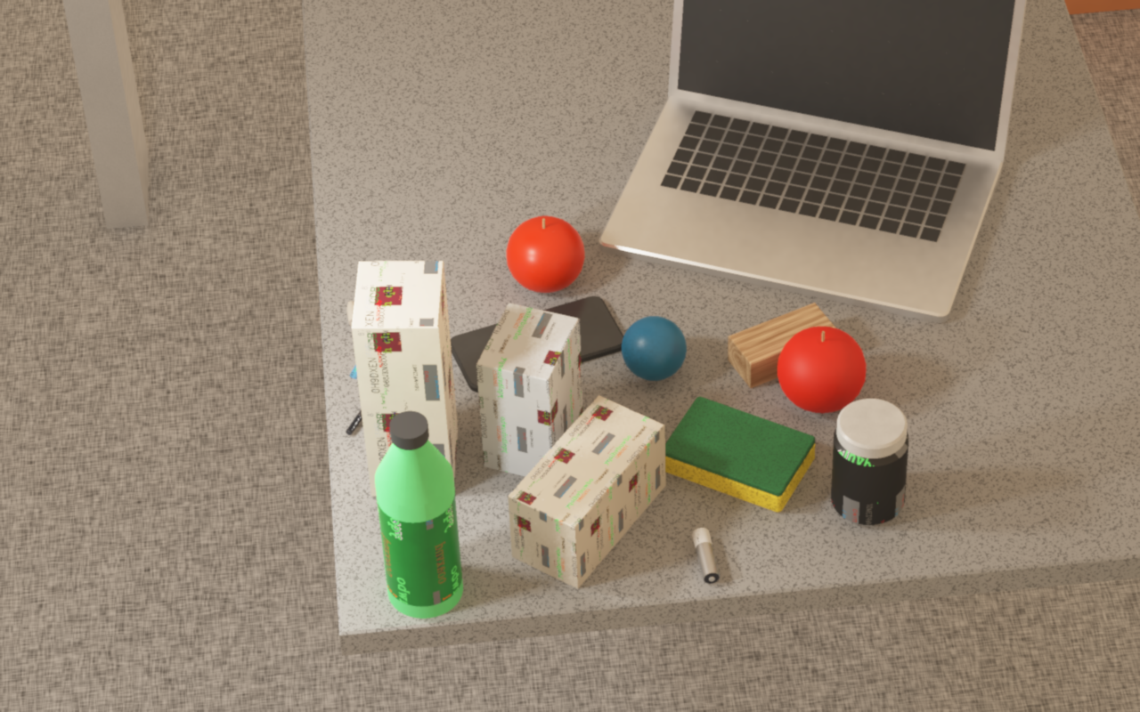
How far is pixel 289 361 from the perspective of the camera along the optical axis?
3.847m

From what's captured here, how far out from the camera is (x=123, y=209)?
4009 millimetres

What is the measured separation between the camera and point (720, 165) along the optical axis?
2800 mm

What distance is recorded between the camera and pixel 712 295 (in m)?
2.696

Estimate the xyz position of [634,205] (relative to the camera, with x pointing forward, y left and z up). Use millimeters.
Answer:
(2766, -60, 139)

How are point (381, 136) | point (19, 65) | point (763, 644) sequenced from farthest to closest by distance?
point (19, 65), point (763, 644), point (381, 136)

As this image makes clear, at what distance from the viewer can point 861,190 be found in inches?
109.04

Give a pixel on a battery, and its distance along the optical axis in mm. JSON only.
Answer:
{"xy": [705, 555], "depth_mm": 2460}

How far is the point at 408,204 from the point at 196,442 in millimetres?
1039

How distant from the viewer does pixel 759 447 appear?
2.527m

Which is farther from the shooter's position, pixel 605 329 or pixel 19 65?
pixel 19 65

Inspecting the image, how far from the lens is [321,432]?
147.90 inches

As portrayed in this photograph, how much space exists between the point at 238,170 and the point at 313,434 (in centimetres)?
52.0

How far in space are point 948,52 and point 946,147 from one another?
9.9 centimetres

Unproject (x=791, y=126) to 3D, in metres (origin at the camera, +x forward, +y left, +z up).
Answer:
(2.837, -0.209, 0.217)

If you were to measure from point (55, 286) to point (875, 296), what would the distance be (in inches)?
63.10

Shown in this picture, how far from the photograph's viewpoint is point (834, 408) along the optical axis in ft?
8.400

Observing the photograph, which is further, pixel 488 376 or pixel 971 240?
pixel 971 240
